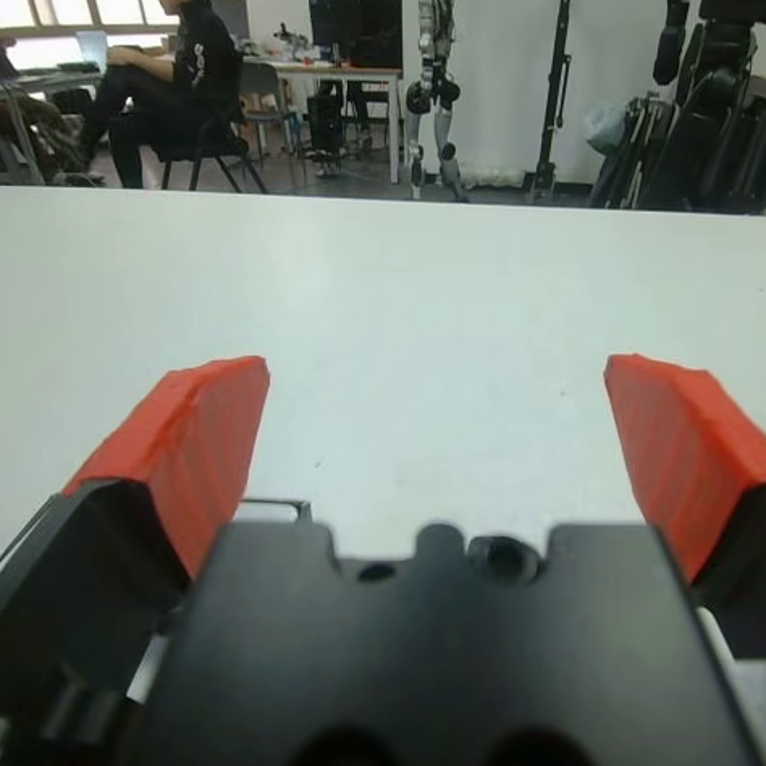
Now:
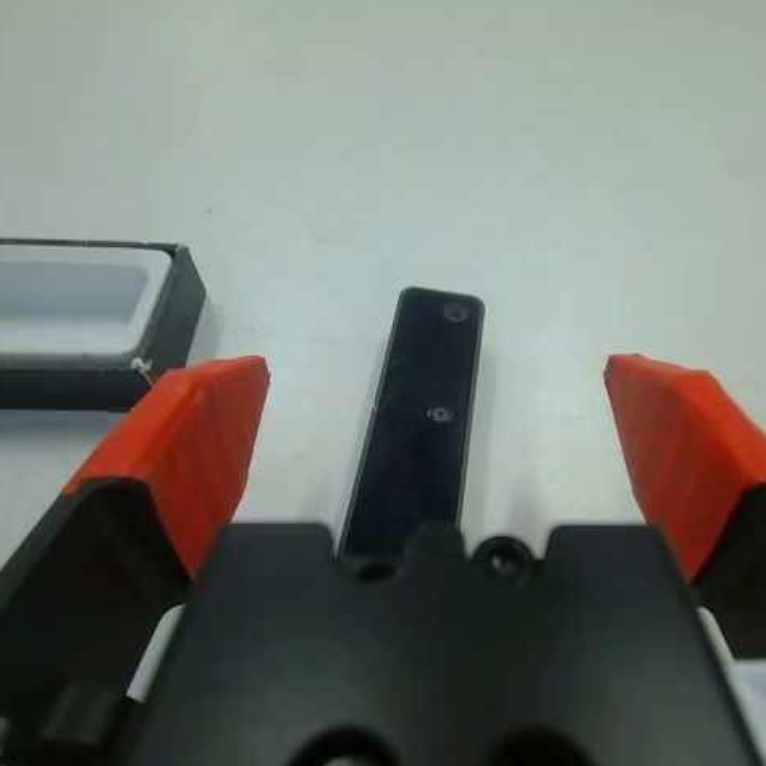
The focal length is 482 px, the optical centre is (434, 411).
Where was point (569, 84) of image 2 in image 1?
[592, 358]
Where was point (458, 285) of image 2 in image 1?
[511, 525]
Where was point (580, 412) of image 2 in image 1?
hidden
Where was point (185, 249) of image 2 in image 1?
[307, 502]
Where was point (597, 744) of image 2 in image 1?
on the gripper
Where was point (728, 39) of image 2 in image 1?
[720, 315]
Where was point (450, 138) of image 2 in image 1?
[500, 401]
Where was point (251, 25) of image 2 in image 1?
[352, 318]
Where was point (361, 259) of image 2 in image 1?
[432, 501]
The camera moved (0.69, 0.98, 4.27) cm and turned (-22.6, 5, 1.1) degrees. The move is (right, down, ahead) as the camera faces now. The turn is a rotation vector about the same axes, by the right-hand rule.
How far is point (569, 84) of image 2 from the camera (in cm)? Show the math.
In image 1: (592, 358)
Lens distortion: small
With the camera's turn undone = (592, 358) rotated by (22.6, -5, -1.1) degrees = (561, 146)
Parallax in y = 146 - 84 = 62 px
Pixels from centre = 146 - 411 = -265 px
Depth = (focal length × move down - pixels from centre × move ahead) / parallax = (482 × 0.98 - (-265) × 4.27) / 62 = (472.36 - (-1131.55)) / 62 = 1603.91 / 62 = 25.9 cm
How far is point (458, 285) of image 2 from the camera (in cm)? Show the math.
In image 1: (511, 525)
Lens distortion: small
With the camera's turn undone = (511, 525) rotated by (22.6, -5, -1.1) degrees = (467, 331)
Parallax in y = 331 - 285 = 46 px
Pixels from centre = 331 - 411 = -80 px
Depth = (focal length × move down - pixels from centre × move ahead) / parallax = (482 × 0.98 - (-80) × 4.27) / 46 = (472.36 - (-341.6)) / 46 = 813.96 / 46 = 17.7 cm
